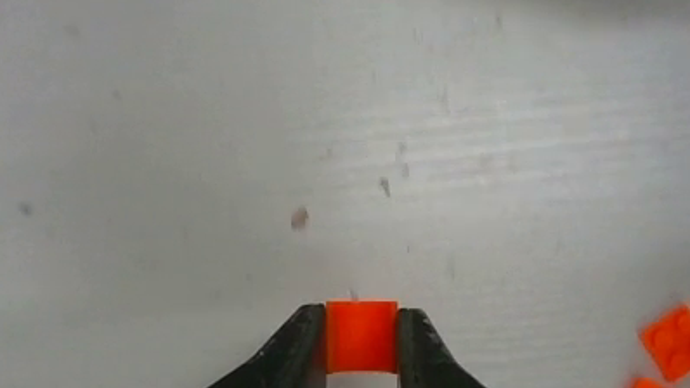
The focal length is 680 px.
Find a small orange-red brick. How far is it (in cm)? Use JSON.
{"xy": [359, 338], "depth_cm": 14.3}
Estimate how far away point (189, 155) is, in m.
0.179
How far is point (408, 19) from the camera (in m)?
0.188
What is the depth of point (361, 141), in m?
0.184
